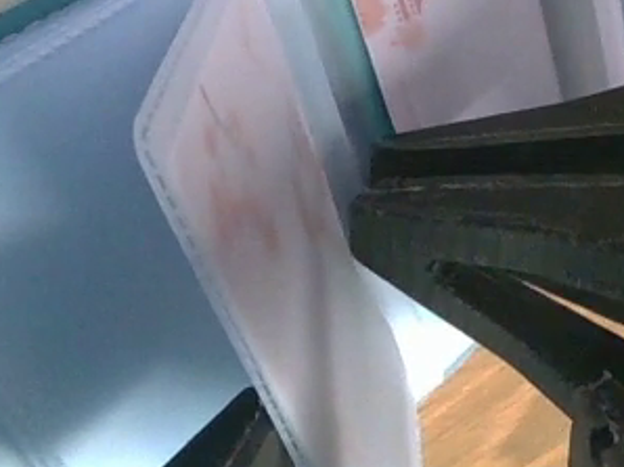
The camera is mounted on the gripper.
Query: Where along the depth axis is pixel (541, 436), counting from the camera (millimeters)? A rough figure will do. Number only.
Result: 209
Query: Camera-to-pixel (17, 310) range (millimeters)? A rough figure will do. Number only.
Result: 112
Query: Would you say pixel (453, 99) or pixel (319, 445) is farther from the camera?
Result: pixel (453, 99)
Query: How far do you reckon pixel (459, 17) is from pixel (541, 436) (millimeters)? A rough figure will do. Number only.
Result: 114
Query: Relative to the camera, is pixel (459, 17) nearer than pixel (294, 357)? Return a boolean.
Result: false
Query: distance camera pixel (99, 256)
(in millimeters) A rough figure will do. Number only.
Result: 116
